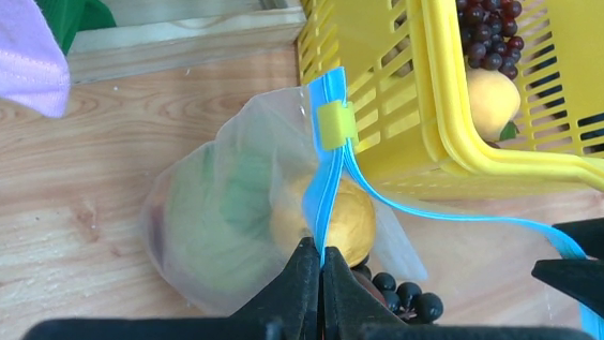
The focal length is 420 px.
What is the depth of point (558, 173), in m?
0.21
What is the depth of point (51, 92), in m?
0.14
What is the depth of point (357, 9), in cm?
29.9
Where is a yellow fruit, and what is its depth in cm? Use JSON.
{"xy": [493, 93], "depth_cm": 43.9}
